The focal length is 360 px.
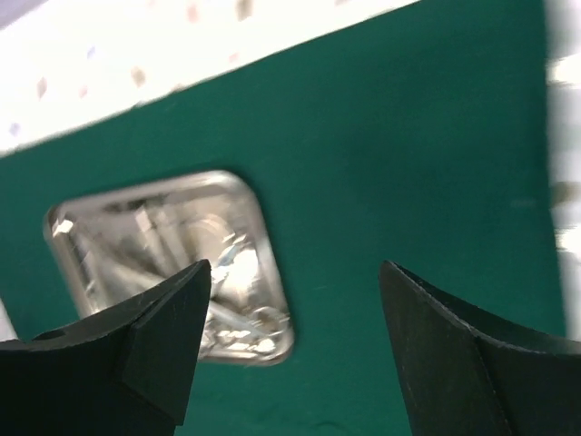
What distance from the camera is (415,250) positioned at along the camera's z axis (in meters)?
0.226

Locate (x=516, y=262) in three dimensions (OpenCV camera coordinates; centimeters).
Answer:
(12.7, 2.3, 20.5)

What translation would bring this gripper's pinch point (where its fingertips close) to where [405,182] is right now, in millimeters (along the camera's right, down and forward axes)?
(66, -43, 66)

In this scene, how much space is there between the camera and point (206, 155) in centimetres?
26.6

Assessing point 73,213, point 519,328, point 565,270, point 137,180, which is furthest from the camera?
point 73,213

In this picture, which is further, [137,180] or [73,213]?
[73,213]

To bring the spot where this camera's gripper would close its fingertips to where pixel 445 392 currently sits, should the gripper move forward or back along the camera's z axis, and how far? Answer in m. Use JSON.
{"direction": "back", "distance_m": 0.066}

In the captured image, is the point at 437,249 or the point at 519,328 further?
the point at 437,249

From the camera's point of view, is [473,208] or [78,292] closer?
[473,208]

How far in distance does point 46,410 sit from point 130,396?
23 millimetres

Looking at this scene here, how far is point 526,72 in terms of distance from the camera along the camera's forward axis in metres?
0.175

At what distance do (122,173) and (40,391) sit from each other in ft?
0.933

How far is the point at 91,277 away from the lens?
0.372 m

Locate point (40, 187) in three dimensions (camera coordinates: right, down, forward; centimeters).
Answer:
(-26.2, -3.7, 35.9)

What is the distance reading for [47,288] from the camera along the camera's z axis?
41.5cm

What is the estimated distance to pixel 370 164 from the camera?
0.220 m

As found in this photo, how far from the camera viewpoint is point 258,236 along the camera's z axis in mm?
271

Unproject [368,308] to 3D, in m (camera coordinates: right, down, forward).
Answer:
(0.050, 0.060, 0.254)

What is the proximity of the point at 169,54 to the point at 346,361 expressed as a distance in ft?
0.862

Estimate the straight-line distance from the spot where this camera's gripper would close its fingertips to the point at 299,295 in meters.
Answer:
0.130

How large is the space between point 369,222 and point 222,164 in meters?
0.114

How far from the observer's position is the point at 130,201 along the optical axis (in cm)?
31.3

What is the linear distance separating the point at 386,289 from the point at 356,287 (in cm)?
11.8

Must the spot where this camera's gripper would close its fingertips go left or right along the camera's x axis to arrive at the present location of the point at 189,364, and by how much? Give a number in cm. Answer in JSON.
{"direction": "left", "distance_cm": 3.5}

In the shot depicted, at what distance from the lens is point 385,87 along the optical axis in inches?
7.98

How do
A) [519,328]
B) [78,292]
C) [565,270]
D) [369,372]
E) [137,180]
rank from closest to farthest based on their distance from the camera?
[519,328]
[565,270]
[369,372]
[137,180]
[78,292]

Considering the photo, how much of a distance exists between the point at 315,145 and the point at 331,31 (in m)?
0.066
